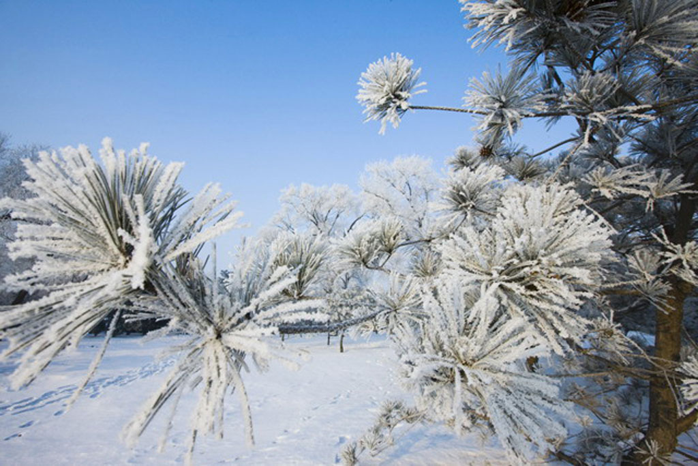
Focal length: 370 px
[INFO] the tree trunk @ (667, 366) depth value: 1.74 meters.
